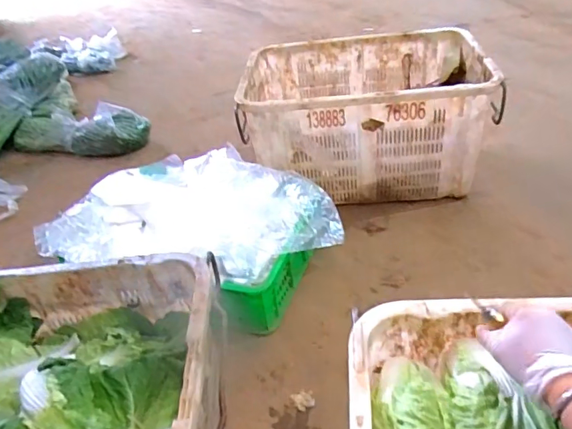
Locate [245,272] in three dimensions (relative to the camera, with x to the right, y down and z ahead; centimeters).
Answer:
(-8.6, 12.3, 100.6)

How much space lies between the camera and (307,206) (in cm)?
113.8

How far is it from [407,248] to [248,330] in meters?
0.440

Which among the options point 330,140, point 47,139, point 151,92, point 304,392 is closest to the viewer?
point 304,392

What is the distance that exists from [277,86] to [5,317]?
3.723 ft

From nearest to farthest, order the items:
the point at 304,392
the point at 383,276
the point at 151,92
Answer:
the point at 304,392 → the point at 383,276 → the point at 151,92

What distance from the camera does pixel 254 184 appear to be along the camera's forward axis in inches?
48.17

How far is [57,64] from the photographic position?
83.55 inches

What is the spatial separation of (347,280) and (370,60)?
797mm

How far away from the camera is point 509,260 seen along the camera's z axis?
3.646 ft

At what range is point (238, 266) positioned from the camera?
994mm

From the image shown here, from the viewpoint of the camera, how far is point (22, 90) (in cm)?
200.6

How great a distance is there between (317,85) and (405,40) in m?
0.317

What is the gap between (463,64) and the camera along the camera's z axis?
1.329m

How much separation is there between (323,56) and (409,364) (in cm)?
119.0

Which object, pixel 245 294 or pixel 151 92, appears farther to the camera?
pixel 151 92

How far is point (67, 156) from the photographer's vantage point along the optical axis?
6.159 ft

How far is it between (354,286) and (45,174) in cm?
128.3

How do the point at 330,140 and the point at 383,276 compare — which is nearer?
the point at 383,276

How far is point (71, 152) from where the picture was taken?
1864mm

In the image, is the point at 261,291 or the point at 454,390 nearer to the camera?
the point at 454,390

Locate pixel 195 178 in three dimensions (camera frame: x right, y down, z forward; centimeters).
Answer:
(-25.1, -9.9, 129.7)

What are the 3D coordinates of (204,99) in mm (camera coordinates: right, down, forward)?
(-361, -509, 2077)
